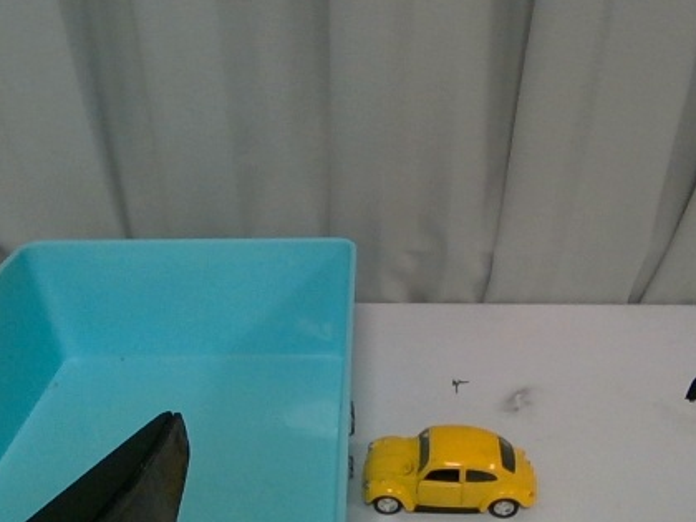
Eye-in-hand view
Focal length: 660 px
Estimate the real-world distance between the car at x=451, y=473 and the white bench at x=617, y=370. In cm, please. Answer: Straight line: 20.2 cm.
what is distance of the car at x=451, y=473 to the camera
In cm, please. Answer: Somewhere near 37.6 cm.
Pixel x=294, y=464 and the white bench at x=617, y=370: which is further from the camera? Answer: Looks like the white bench at x=617, y=370.
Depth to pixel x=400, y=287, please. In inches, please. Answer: Somewhere near 22.7 in.
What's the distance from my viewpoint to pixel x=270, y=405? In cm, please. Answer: 47.4 cm, roughly.
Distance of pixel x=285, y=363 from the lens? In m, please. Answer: 0.515 m.
